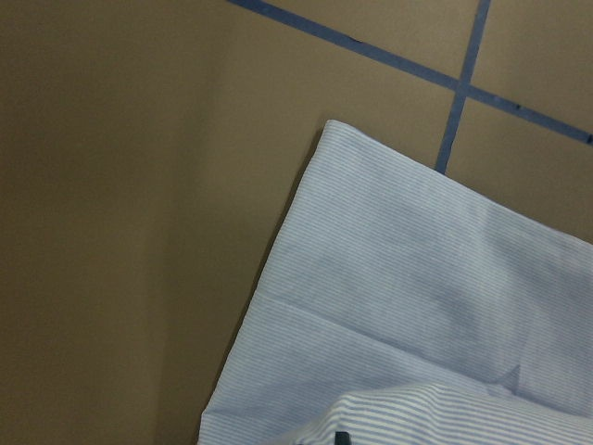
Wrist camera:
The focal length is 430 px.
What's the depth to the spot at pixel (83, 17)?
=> 293 mm
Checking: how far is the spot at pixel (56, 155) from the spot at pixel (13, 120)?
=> 35 mm
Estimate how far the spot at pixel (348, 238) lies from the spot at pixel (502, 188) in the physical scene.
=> 139 mm
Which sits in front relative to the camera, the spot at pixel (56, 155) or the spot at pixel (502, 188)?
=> the spot at pixel (56, 155)
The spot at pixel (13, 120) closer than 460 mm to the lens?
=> yes
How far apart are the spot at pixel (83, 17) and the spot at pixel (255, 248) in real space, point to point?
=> 198 mm
